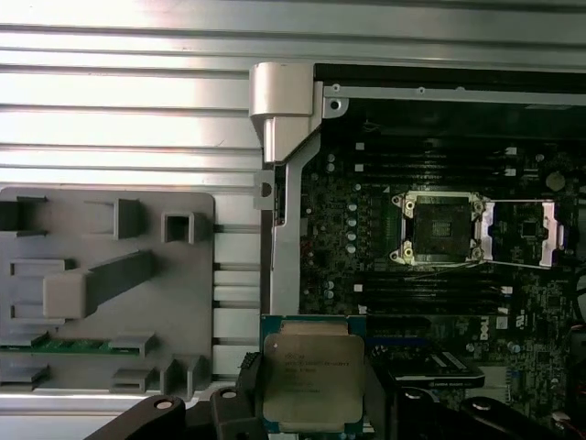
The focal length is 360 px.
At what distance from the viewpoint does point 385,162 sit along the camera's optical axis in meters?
0.359

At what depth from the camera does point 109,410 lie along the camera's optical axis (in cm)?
38.1

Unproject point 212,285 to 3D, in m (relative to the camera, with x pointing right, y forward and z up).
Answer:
(-0.082, 0.378, -0.063)

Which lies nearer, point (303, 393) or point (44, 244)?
point (303, 393)

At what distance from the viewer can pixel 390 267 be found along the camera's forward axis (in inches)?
14.37

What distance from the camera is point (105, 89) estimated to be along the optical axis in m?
0.368

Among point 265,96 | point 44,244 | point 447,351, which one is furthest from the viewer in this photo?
point 44,244

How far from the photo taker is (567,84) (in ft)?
0.689

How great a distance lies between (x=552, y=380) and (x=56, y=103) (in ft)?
1.933

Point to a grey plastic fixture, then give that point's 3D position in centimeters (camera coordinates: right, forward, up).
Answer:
(111, 285), at (-14.0, 27.9, -4.7)

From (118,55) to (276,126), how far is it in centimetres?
25.6

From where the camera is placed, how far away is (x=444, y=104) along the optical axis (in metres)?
0.220

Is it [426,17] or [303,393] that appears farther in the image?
[426,17]

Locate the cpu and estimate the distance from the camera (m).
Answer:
[311, 376], 0.154 m

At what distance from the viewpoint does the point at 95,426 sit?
383 mm

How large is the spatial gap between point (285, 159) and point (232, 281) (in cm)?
20.1

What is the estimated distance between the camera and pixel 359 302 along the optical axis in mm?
360

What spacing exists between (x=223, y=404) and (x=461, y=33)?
416 millimetres

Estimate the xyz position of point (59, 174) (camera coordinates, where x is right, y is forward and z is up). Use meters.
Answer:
(-0.241, 0.372, 0.052)

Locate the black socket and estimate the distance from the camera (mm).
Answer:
(439, 230), 363 mm
